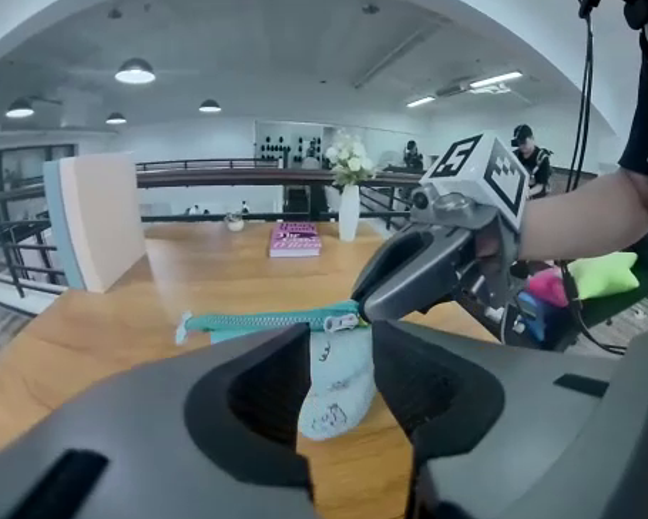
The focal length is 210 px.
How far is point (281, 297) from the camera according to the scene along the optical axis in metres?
0.495

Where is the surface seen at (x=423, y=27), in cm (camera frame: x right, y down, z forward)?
(152.1, -348.3, 192.2)

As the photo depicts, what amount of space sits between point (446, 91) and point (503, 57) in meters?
1.538

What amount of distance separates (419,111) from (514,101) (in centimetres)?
290.8

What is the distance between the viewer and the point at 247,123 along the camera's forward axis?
4.881m

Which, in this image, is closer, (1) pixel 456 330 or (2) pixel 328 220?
(1) pixel 456 330

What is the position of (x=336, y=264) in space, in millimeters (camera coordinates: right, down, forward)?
(38, 16, 649)

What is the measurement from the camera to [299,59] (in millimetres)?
3585

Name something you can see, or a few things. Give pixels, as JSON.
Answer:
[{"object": "white board", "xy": [96, 220]}, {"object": "teal zipper", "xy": [258, 320]}, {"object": "pouch", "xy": [336, 381]}]

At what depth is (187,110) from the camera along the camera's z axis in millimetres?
4245

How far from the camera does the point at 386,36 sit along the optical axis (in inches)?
96.82

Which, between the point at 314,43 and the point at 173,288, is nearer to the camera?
the point at 173,288

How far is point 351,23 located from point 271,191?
4.382 metres

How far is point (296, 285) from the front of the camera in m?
0.538

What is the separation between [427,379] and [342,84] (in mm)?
6409

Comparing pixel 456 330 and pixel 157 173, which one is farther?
pixel 157 173

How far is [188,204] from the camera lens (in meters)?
5.400

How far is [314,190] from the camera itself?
1050 millimetres
